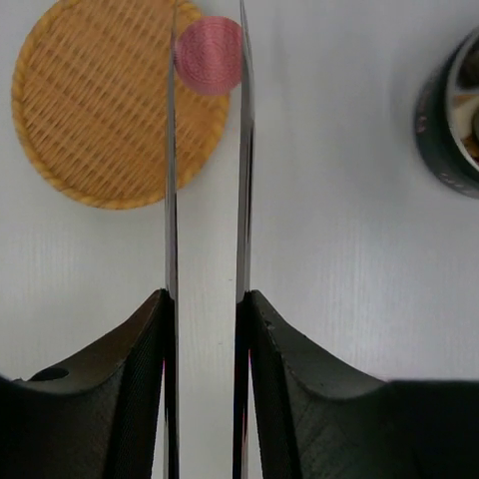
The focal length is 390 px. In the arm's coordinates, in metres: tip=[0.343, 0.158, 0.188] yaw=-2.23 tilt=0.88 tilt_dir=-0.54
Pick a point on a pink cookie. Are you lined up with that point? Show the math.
Pink cookie: at (209, 47)
Spot straight below the gripper: (238, 268)
Offset right in the picture ≈ -0.013 m
Offset up in the picture ≈ 0.136 m
Picture right, in the arm's axes = (cos(yaw), sin(yaw)) = (cos(-2.23), sin(-2.23)) = (-0.612, -0.790)
Picture up, in the arm's axes = (-sin(yaw), cos(yaw)) = (0.790, -0.612)
Move = offset right * picture right + offset up * picture up = -0.013 * (-0.612, -0.790) + 0.136 * (0.790, -0.612) = (0.115, -0.073) m
New position = tip + move = (0.343, 0.158) + (0.115, -0.073) = (0.458, 0.085) m
Length of the move = sqrt(0.115^2 + (-0.073)^2) = 0.136 m
Lined up (within 0.02 m)? 0.136 >= 0.02, so no
